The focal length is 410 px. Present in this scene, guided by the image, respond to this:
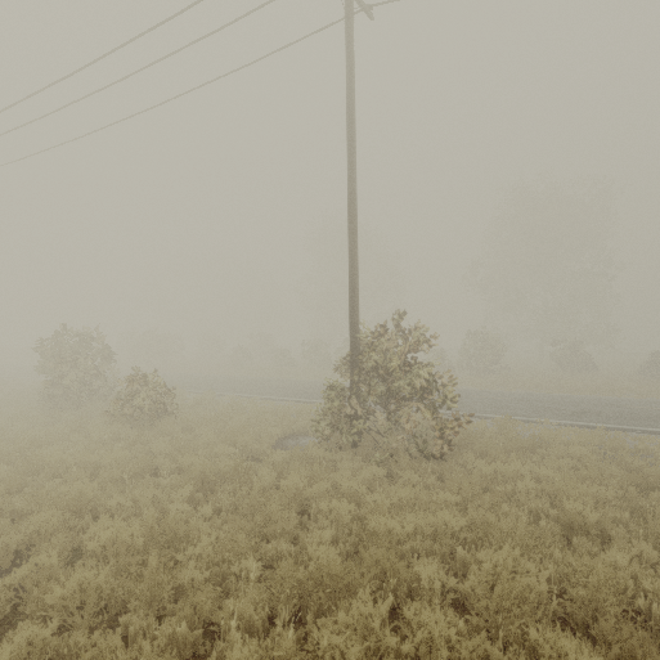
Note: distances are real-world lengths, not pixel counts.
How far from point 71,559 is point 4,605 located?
1.23m

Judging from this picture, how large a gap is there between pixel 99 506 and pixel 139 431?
4.54 metres

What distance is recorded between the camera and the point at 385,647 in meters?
3.89

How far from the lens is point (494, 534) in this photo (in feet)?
19.2

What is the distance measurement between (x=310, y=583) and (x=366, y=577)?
66cm

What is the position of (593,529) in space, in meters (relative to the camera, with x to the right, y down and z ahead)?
(4.02, 3.05, 6.08)

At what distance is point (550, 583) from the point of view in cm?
522

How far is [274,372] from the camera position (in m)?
32.1

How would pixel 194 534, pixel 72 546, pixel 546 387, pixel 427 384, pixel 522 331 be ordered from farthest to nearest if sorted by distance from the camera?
1. pixel 522 331
2. pixel 546 387
3. pixel 427 384
4. pixel 72 546
5. pixel 194 534

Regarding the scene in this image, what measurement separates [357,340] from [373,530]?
5.36 meters

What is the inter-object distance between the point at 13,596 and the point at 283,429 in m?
8.90

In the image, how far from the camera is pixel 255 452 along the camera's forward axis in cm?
1107

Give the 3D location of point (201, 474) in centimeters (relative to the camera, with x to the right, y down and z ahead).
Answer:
(-272, 306, 862)

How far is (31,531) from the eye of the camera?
6035 mm

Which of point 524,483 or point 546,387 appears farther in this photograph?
point 546,387

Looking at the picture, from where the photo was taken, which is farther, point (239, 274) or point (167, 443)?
point (239, 274)

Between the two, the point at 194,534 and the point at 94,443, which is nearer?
the point at 194,534

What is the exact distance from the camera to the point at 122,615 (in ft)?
14.4

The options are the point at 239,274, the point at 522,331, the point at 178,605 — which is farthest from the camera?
the point at 239,274

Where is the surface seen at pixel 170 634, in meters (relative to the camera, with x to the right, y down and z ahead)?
(-1.62, 3.10, 4.07)
